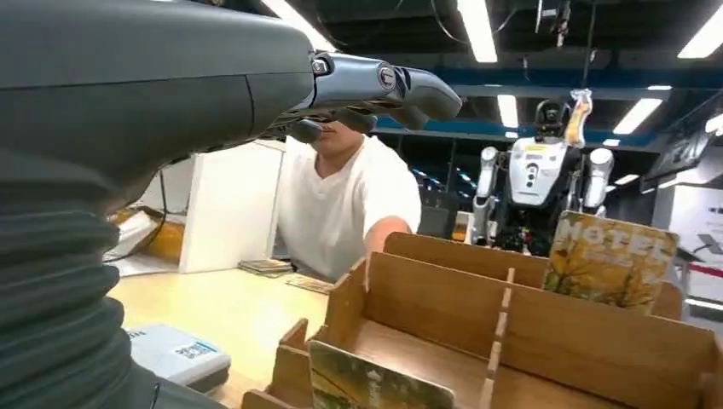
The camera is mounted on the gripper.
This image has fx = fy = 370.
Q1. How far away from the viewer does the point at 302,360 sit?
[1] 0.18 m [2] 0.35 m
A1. 1

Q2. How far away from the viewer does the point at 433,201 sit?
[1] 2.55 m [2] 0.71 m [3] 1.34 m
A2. 3

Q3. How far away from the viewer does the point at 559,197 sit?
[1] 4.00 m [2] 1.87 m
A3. 2

